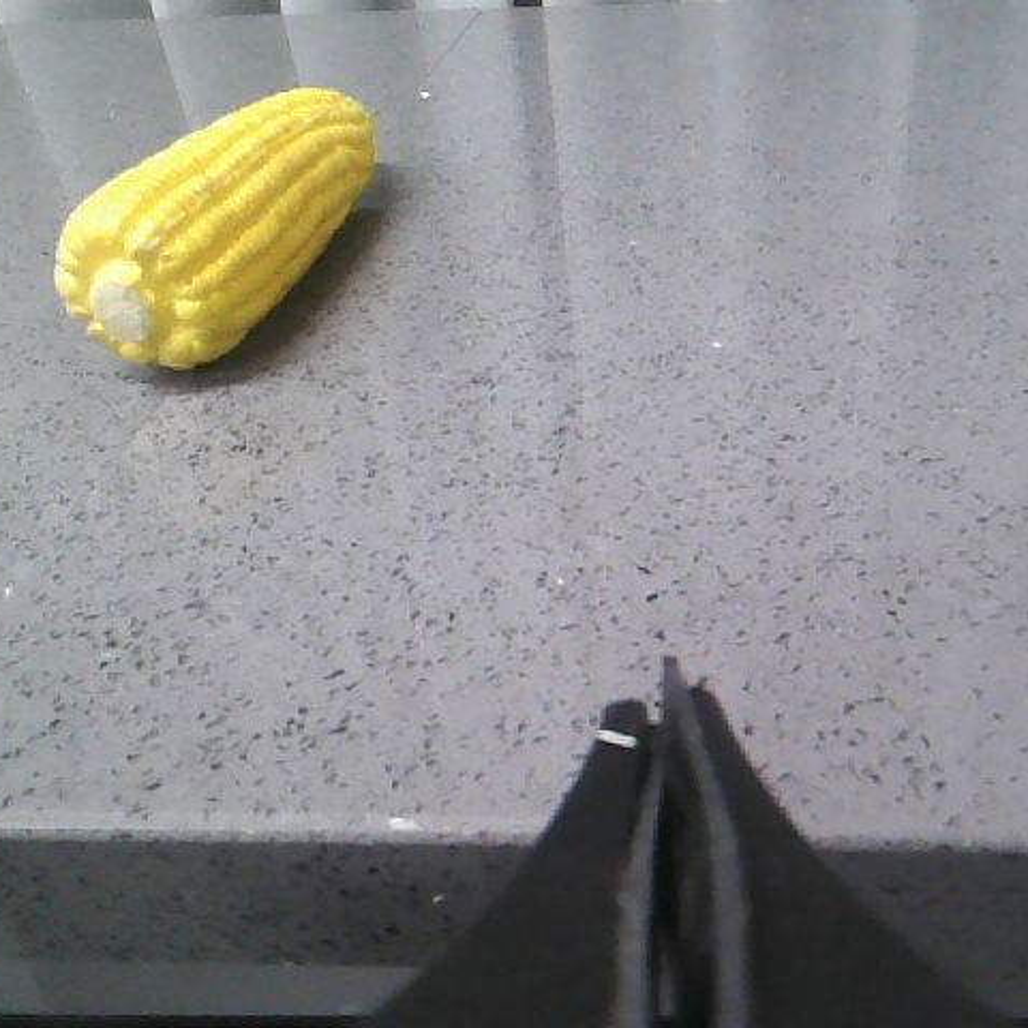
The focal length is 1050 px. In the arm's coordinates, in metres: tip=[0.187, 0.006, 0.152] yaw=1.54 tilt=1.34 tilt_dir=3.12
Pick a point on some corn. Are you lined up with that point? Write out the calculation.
Corn: pixel (198, 236)
Where the gripper would land if lowered straight down: (698, 1020)
Error right in the picture ≈ -0.120 m
Error up in the picture ≈ 0.186 m
Picture right, in the arm's axes = (cos(yaw), sin(yaw)) = (cos(1.54), sin(1.54)) = (0.031, 1.000)
Picture up, in the arm's axes = (-sin(yaw), cos(yaw)) = (-1.000, 0.031)
Move = error right × picture right + error up × picture up = -0.120 × (0.031, 1.000) + 0.186 × (-1.000, 0.031) = (-0.190, -0.114) m
Target = tip + move = (0.187, 0.006) + (-0.190, -0.114) = (-0.003, -0.108) m
Length of the move = √((-0.190)² + (-0.114)²) = 0.222 m
Lined up (within 0.02 m)? 0.222 ≥ 0.02, so no
